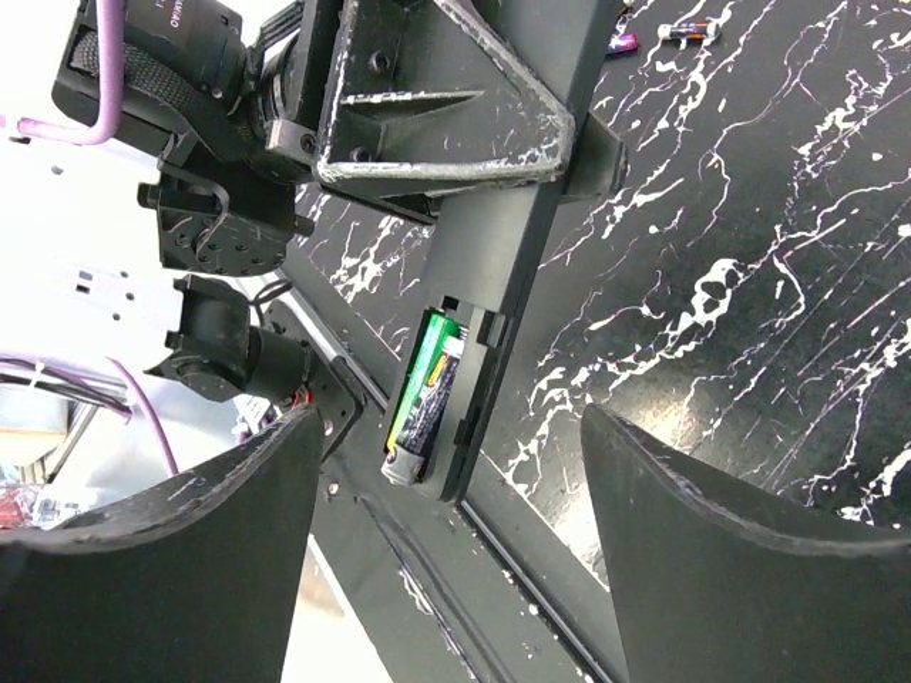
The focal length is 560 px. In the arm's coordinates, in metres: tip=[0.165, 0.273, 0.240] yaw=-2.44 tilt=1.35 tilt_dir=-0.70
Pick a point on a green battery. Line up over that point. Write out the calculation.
Green battery: at (441, 327)
Going straight down, the gripper lands at: (454, 420)
Error right in the image ≈ -0.001 m
Error up in the image ≈ 0.026 m
Image right, in the arm's axes = (cos(yaw), sin(yaw)) = (cos(-2.44), sin(-2.44)) = (-0.764, -0.645)
Image up, in the arm's axes = (-sin(yaw), cos(yaw)) = (0.645, -0.764)
Move = error right × image right + error up × image up = -0.001 × (-0.764, -0.645) + 0.026 × (0.645, -0.764) = (0.018, -0.019) m
Goal = tip + move = (0.165, 0.273) + (0.018, -0.019) = (0.183, 0.254) m
Distance to move = √(0.018² + (-0.019)²) = 0.026 m
Lined up before the move (within 0.02 m)? 0.026 ≥ 0.02, so no
